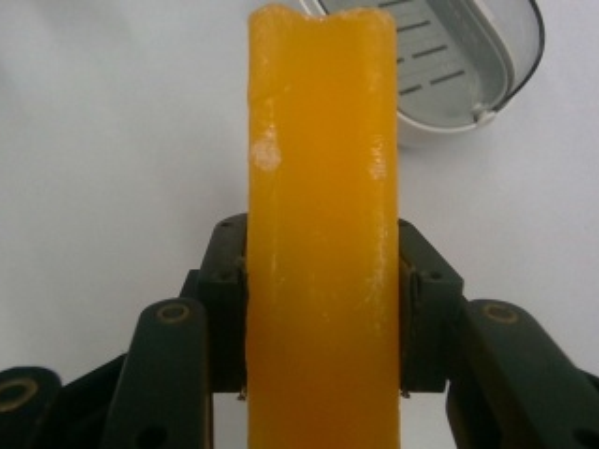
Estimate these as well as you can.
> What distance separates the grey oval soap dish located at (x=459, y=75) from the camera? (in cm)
Approximately 20.8 cm.
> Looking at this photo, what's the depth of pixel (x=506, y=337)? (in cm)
Approximately 6.6 cm.
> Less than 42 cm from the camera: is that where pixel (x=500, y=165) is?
Yes.
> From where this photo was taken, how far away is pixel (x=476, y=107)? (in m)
Approximately 0.191 m.
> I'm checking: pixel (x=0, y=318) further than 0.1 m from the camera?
Yes.
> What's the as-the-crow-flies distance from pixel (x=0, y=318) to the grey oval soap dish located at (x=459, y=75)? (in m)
Approximately 0.262 m.
